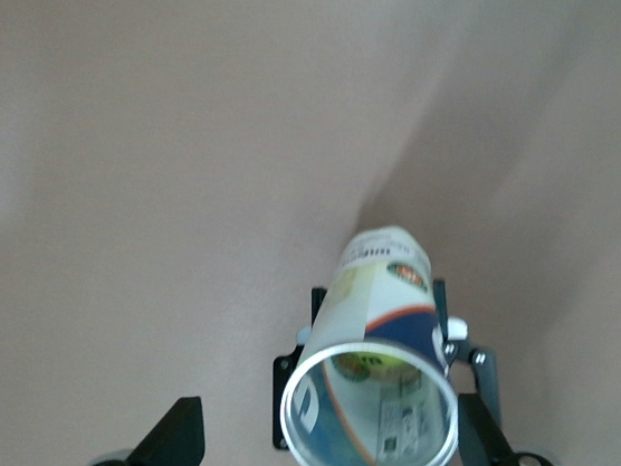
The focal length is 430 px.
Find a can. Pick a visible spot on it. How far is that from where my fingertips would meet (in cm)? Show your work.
Where the fingertips would meet: at (331, 402), depth ≈ 16.4 cm
Can: at (369, 406), depth ≈ 21.6 cm
Forward = object depth - fingertip depth = 21.6 - 16.4 = 5.2 cm
Right of the fingertips ≈ 1.5 cm
Down from the fingertips ≈ 2.1 cm
Total distance = √(forward² + right² + down²) = √(5.2² + 1.5² + 2.1²) = 5.8 cm
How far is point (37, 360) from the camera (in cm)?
43.8
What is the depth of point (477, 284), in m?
0.383
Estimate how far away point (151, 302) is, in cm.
40.7
